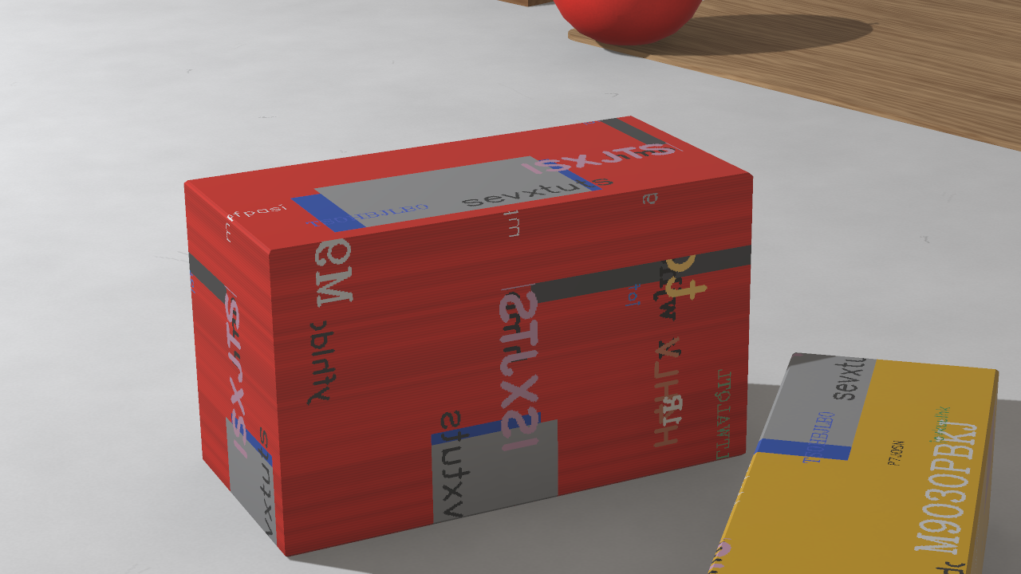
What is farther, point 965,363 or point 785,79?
point 785,79

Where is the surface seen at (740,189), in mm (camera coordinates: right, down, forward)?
(55, -23, 515)

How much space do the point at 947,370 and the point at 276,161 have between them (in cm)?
36.1

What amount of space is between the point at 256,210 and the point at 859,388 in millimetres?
143

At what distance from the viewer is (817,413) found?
46.7 centimetres

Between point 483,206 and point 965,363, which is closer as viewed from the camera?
point 483,206

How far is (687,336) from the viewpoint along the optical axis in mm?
522

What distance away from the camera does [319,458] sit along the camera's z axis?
48.7 centimetres

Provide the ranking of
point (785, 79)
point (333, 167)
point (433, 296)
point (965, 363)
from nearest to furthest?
point (433, 296) → point (333, 167) → point (965, 363) → point (785, 79)

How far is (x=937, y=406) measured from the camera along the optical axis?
1.539 feet

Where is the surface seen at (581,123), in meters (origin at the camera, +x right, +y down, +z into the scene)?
(0.018, -0.042, 0.558)

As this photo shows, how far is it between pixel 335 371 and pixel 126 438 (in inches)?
3.85

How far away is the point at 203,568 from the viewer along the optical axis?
19.19 inches

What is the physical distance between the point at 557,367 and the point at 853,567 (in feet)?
0.410

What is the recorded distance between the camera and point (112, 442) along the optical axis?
55.4 centimetres

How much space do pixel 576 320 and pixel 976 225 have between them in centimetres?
24.9

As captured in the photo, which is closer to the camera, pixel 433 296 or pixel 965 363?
pixel 433 296

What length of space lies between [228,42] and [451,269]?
0.508 m

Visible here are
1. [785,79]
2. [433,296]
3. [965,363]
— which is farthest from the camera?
[785,79]

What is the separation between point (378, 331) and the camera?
0.483 metres

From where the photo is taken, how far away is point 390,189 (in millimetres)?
507

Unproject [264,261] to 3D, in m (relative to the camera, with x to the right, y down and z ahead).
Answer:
(-0.054, -0.006, 0.469)

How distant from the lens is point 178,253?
0.695m
